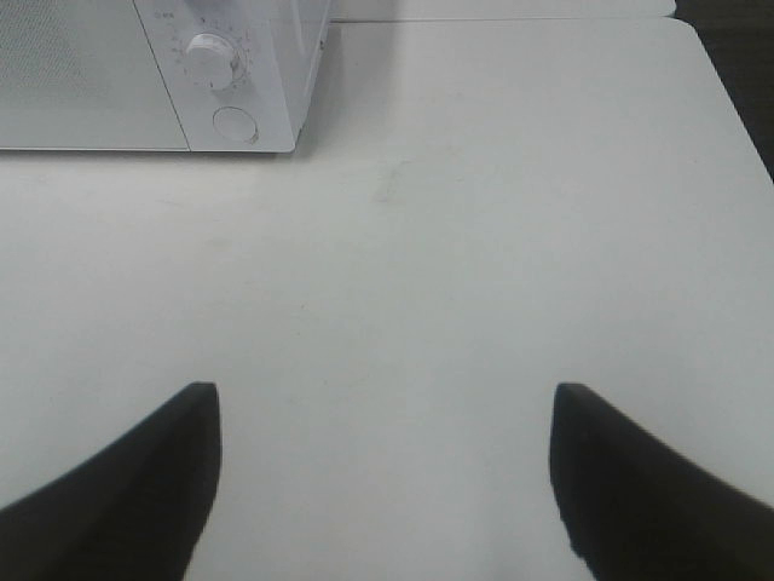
Query: Find the gripper displacement, left-right and up-down in the camera view, that aligns it with the microwave at (151,75). No need to be exact.
Result: Left: 17 centimeters, up: 4 centimeters
Query: relative position of the round button at (232,121) wrt fingertips in gripper coords
No need to be exact.
Result: Left: 12 centimeters, up: 1 centimeter, forward: 41 centimeters
Query: In gripper-forward terms, how far away is the microwave at (151,75) from the tips? No need to be exact.
Result: Roughly 40 centimeters
